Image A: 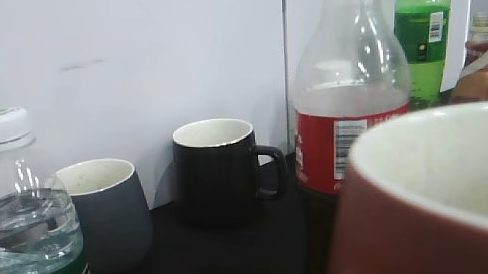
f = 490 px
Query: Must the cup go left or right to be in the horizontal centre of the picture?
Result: right
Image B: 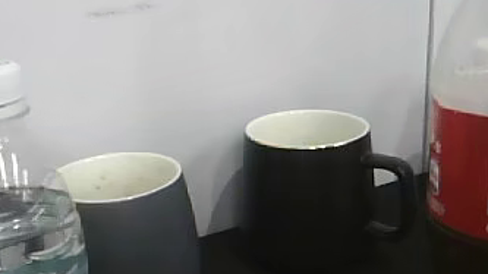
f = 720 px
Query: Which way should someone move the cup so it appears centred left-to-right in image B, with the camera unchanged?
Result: right
